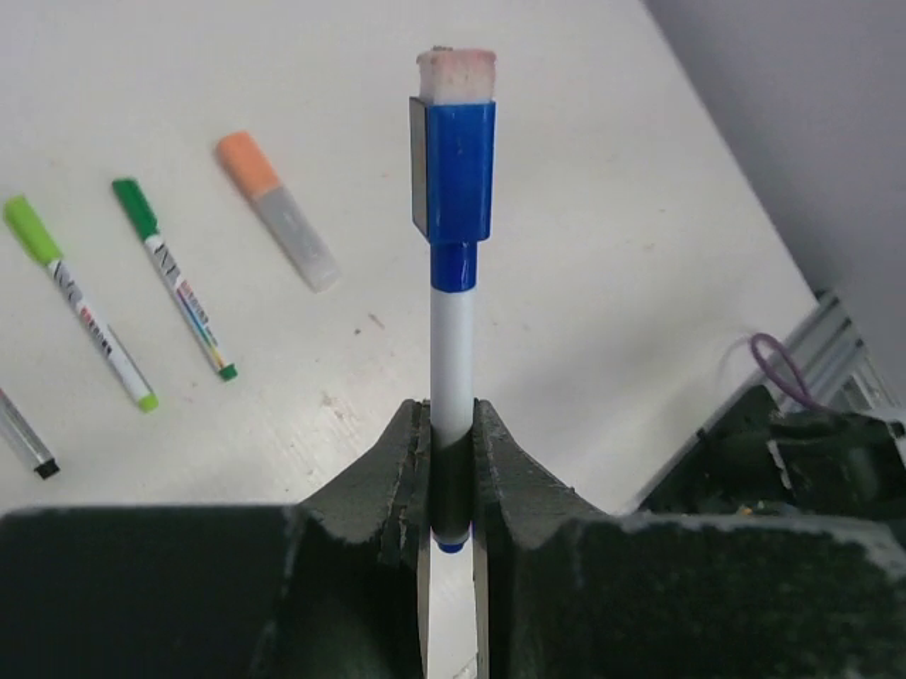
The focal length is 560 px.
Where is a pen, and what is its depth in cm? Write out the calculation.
Location: (26, 225)
Opposite edges: (9, 199), (148, 411)
Size in pixels = sqrt((148 - 9)^2 + (411 - 199)^2) = 254 px
True size ≈ 14.2 cm
Distance from the camera = focal length * true size / size in pixels = 560 * 14.2 / 254 = 31.3 cm
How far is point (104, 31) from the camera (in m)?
0.360
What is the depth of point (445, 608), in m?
0.373
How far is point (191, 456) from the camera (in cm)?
32.8
